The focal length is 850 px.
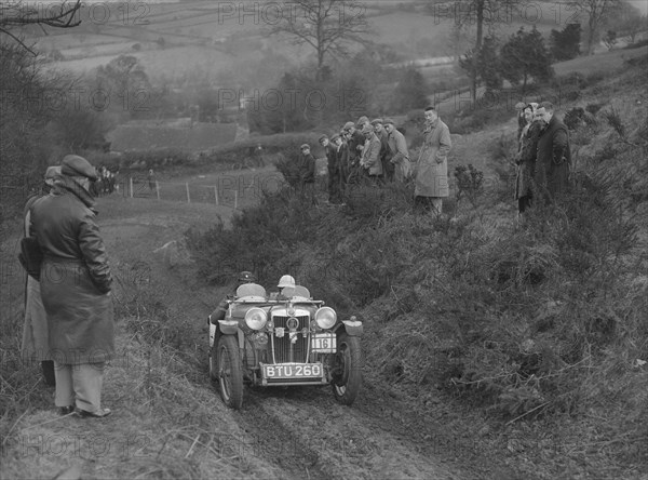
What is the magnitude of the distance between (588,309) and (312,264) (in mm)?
7325

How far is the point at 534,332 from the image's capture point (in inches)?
351

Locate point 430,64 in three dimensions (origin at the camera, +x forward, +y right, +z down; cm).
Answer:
(7575, 943, -1556)

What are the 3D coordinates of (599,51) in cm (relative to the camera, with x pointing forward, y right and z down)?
(5144, 1662, -1135)

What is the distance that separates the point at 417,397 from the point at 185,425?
10.0 ft

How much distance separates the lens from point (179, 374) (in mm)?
9305

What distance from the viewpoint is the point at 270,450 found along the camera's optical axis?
771cm

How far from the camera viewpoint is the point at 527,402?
26.1 ft

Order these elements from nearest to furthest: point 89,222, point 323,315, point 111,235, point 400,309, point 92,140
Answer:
point 89,222, point 323,315, point 400,309, point 111,235, point 92,140

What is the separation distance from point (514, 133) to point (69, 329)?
1933cm

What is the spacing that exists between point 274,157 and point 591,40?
19.6 m

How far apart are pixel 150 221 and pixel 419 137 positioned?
9.76 metres

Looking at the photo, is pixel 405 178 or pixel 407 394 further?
pixel 405 178

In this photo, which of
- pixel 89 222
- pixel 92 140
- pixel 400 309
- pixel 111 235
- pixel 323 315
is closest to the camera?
pixel 89 222

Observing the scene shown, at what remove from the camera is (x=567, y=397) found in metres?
7.95

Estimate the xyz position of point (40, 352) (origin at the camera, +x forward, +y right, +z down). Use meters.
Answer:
(7.31, -2.43, 0.97)

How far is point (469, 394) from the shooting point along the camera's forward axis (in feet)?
28.7

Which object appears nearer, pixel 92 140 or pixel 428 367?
pixel 428 367

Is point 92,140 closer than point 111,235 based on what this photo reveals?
No

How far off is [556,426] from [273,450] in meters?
2.58

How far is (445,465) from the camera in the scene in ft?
24.5

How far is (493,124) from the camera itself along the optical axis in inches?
1187

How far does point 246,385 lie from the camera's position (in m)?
9.55
